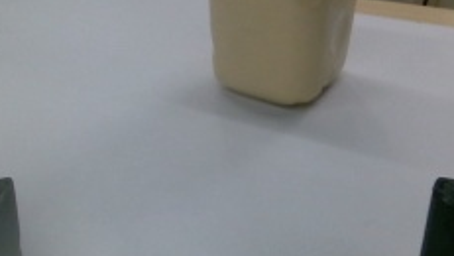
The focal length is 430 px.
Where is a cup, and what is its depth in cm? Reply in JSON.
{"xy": [282, 12], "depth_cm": 25.5}
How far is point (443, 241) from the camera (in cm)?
8.1
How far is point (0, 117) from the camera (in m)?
0.327
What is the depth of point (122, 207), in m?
0.239
